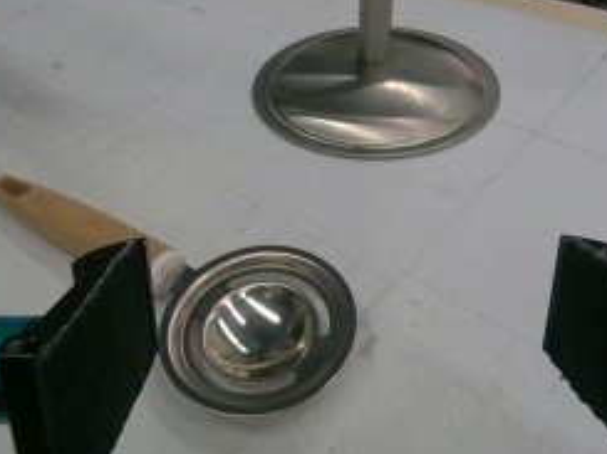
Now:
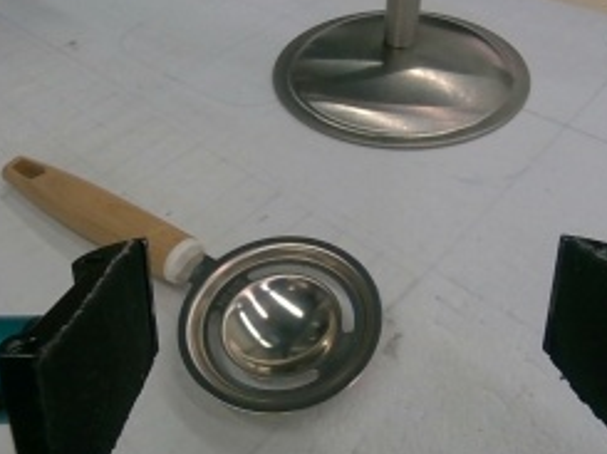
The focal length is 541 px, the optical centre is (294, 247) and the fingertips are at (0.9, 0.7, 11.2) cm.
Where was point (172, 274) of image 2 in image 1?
[153, 285]
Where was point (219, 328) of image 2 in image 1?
[199, 335]
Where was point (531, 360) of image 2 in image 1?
[501, 359]
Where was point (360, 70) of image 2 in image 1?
[336, 84]
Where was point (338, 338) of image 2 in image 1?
[314, 342]
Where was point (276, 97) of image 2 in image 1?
[255, 113]
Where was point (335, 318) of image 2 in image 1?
[311, 323]
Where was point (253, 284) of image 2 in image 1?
[233, 292]
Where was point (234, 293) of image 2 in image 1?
[213, 302]
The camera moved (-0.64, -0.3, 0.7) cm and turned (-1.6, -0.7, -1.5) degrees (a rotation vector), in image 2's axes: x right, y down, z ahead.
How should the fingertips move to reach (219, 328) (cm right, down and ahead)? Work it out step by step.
Same point in image 1: (199, 335)
Lens distortion: small
Without the rotation = (199, 335) rotated by (1.6, 0.7, 1.5) degrees = (204, 317)
Disparity in x = 204 - 219 = -15 px
Pixels from centre = 204 - 294 = -90 px
Depth = (focal length × move right - pixels from centre × move ahead) / disparity = (541 × (-0.64) - (-90) × 0.7) / (-15) = (-346.24 - (-63)) / (-15) = -283.24 / (-15) = 18.9 cm
Right of the camera = (x - centre x) × depth / focal length = (219 - 294) × 18.9 / 541 = -2.6 cm
Down from the camera = (y - centre y) × depth / focal length = (328 - 247) × 18.9 / 541 = 2.8 cm
From the fingertips = (right, down, depth) - fingertips = (-2.6, 2.8, 18.9) - (0.9, 0.7, 11.2) = (-3.5, 2.1, 7.7) cm
Between the fingers? no
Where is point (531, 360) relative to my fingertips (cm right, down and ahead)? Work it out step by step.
Same point in image 1: (501, 359)
Lens distortion: small
Without the rotation = (501, 359) rotated by (1.6, 0.7, 1.5) degrees = (505, 349)
Disparity in x = 505 - 531 = -26 px
Pixels from centre = 505 - 294 = 211 px
Depth = (focal length × move right - pixels from centre × move ahead) / disparity = (541 × (-0.64) - 211 × 0.7) / (-26) = (-346.24 - 147.7) / (-26) = -493.94 / (-26) = 19.0 cm
Right of the camera = (x - centre x) × depth / focal length = (531 - 294) × 19.0 / 541 = 8.3 cm
Down from the camera = (y - centre y) × depth / focal length = (360 - 247) × 19.0 / 541 = 4.0 cm
From the fingertips = (right, down, depth) - fingertips = (8.3, 4.0, 19.0) - (0.9, 0.7, 11.2) = (7.4, 3.3, 7.8) cm
Between the fingers? no
